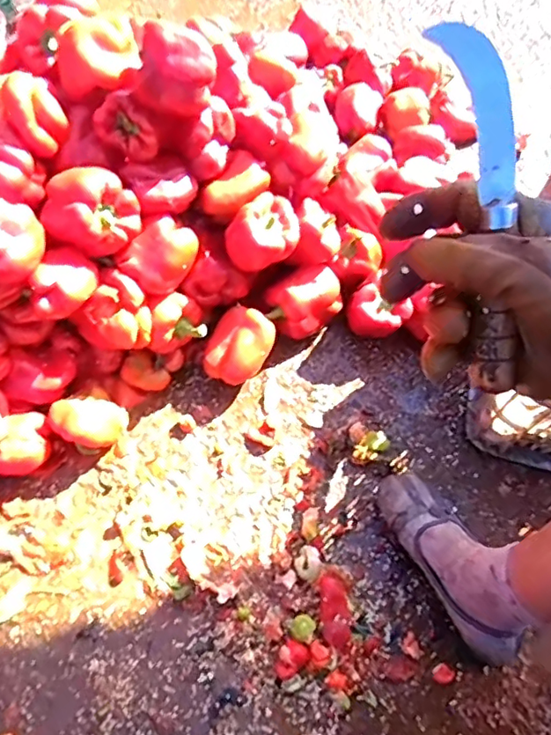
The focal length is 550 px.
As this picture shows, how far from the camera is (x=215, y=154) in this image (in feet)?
2.488

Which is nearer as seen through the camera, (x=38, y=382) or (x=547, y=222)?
(x=547, y=222)

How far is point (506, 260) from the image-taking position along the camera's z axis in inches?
9.83

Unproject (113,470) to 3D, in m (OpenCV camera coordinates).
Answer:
(-0.226, 0.144, 0.767)

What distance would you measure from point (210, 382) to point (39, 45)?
501 millimetres

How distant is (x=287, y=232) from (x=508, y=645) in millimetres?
568

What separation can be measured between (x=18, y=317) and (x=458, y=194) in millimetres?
607

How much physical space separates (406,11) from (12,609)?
1.495 metres

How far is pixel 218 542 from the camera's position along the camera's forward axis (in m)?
0.725

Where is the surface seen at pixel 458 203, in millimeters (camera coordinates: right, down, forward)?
(94, -84, 286)

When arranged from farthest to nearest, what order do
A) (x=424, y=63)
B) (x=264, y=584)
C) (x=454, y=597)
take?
(x=424, y=63), (x=264, y=584), (x=454, y=597)

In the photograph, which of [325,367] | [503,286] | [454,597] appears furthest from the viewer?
[325,367]

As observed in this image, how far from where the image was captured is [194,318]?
789 millimetres

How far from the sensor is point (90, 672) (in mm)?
652

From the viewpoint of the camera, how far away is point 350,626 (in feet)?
2.215

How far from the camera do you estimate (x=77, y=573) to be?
70.3 centimetres

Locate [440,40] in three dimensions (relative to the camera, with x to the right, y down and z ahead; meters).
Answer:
(0.080, -0.158, 0.269)

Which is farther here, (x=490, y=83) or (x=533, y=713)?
(x=533, y=713)

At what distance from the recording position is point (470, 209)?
284mm

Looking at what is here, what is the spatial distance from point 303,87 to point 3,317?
649 millimetres

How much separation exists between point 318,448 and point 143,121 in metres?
0.483

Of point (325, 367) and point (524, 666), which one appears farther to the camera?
point (325, 367)

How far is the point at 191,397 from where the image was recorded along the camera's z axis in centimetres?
83.2
